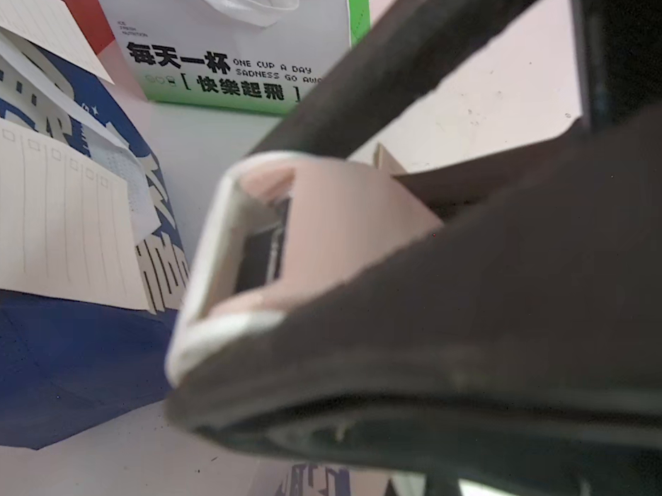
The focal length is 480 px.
Pixel (406, 489) or pixel (251, 7), which one's closer? Reply in plain English.
Pixel (406, 489), by the look of it.
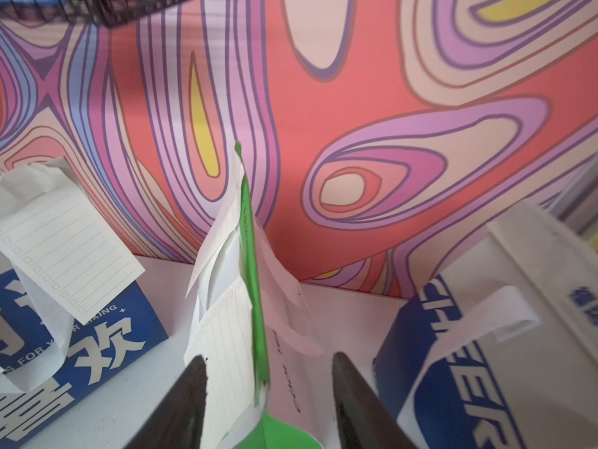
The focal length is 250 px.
Pixel (501, 116) or pixel (222, 195), which one's closer? Reply in plain English.
Pixel (501, 116), by the look of it.
